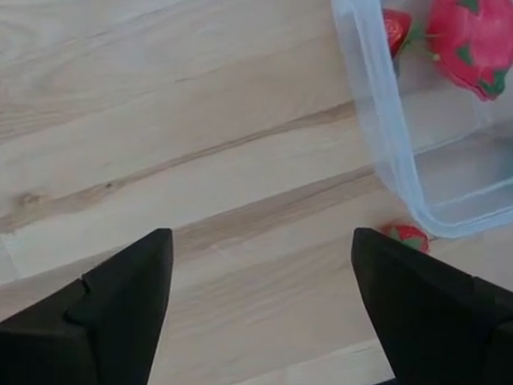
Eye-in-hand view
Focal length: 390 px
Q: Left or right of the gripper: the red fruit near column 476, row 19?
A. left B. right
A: B
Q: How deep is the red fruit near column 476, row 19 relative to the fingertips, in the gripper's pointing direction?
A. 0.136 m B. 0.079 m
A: A
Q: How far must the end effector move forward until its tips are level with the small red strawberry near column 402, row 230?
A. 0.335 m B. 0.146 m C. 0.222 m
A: B
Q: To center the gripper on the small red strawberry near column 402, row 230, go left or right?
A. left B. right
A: B
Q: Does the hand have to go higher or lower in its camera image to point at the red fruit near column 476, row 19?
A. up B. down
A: A
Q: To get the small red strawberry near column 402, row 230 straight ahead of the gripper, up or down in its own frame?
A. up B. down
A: B
